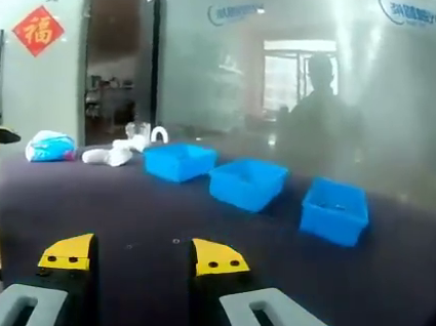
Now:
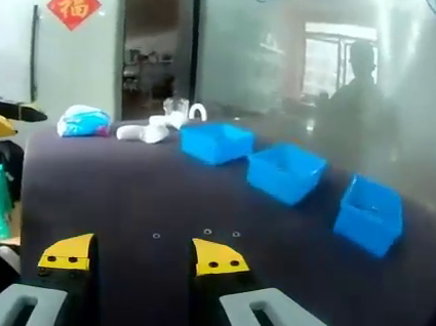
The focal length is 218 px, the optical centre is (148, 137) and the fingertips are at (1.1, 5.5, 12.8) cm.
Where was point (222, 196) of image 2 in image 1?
[187, 210]
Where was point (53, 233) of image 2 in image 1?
[32, 250]
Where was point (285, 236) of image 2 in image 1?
[252, 239]
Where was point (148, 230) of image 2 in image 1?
[122, 243]
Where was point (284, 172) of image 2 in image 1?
[247, 183]
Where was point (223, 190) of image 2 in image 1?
[187, 205]
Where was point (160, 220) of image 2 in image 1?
[131, 235]
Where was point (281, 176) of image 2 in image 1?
[244, 187]
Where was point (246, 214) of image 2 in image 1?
[212, 224]
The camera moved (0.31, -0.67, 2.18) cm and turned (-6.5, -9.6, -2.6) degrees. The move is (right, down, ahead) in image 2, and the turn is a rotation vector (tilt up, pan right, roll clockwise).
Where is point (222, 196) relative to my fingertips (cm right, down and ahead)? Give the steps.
Match in image 1: (187, 210)
Lens distortion: small
Corrected for the turn = (187, 210) rotated by (6.5, 9.6, 2.6) degrees = (221, 188)
Parallax in y = 188 - 196 = -8 px, too small to triangulate
Depth ≈ 32.7 cm
Right of the camera ≈ 11.9 cm
Down from the camera ≈ 9.5 cm
Offset = (right, down, depth) - fingertips = (11.9, 9.5, 32.7) - (1.1, 5.5, 12.8) = (10.8, 4.0, 19.9) cm
Between the fingers? no
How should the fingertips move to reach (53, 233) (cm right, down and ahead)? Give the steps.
Match in image 1: (32, 250)
Lens distortion: too large to triangulate
Depth ≈ 22.4 cm
Right of the camera ≈ -11.2 cm
Down from the camera ≈ 11.4 cm
Offset = (right, down, depth) - fingertips = (-11.2, 11.4, 22.4) - (1.1, 5.5, 12.8) = (-12.3, 5.9, 9.6) cm
Between the fingers? no
